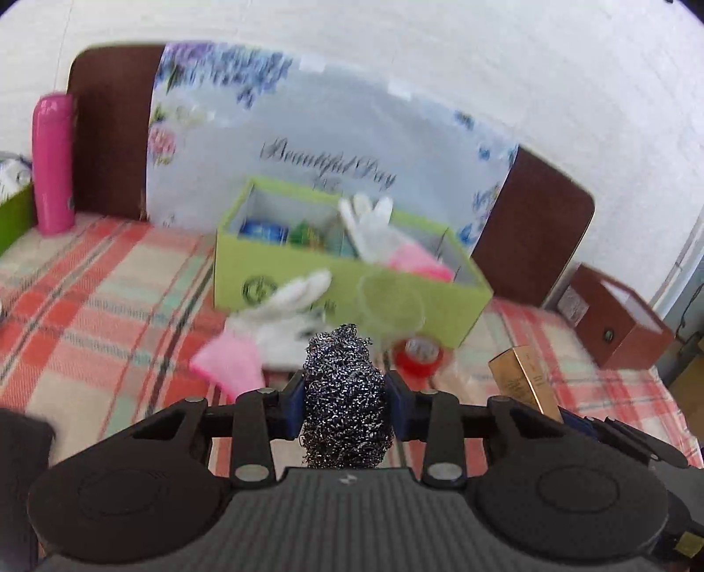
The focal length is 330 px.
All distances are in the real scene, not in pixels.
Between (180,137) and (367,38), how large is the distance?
258 millimetres

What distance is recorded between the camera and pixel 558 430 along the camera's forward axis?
0.235ft

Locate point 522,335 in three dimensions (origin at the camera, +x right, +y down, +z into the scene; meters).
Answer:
(0.262, 0.057, 0.439)

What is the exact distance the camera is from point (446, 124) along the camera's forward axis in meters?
0.353

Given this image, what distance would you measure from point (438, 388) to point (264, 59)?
41.1 cm

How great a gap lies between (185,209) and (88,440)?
0.322 m

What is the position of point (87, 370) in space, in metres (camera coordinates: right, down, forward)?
(-0.216, 0.060, 0.204)

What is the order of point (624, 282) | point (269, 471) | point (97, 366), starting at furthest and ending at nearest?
point (624, 282), point (97, 366), point (269, 471)

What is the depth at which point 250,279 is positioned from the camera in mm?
288

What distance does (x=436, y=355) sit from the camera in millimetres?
322

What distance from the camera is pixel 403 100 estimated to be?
334 millimetres

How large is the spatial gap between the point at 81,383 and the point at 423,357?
1.043 feet

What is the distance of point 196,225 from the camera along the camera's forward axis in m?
0.411

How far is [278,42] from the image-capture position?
0.295m

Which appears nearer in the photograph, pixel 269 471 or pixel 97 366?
pixel 269 471

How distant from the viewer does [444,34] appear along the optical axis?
0.297 meters

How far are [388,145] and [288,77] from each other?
147 millimetres

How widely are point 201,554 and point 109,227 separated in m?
0.462

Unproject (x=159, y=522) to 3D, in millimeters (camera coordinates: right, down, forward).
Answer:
(-34, 41, 41)

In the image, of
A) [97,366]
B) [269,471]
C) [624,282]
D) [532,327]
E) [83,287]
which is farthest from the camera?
[624,282]

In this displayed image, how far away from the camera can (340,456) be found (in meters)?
0.125

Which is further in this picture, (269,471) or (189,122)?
(189,122)

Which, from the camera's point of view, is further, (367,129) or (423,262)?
(367,129)
